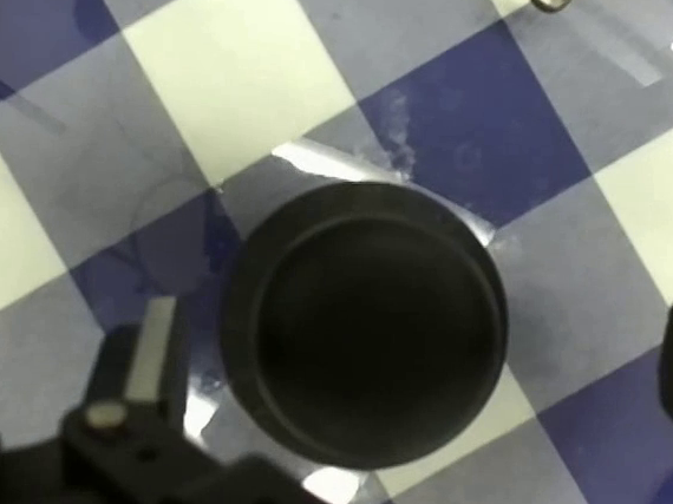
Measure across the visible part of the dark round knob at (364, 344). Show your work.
Actual size ≈ 5.5 cm
Edges: (364, 183), (364, 468)
Apparent size = 468 - 183 = 285 px
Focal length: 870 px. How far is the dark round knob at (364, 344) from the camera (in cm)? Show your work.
Distance from the camera = focal length · actual size / apparent size = 870 · 5.5 / 285 = 16.8 cm
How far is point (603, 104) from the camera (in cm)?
21.0
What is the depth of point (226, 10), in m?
0.209
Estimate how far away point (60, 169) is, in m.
0.211
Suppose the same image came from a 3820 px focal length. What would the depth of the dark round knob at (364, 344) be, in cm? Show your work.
Distance from the camera = focal length · actual size / apparent size = 3820 · 5.5 / 285 = 73.7 cm
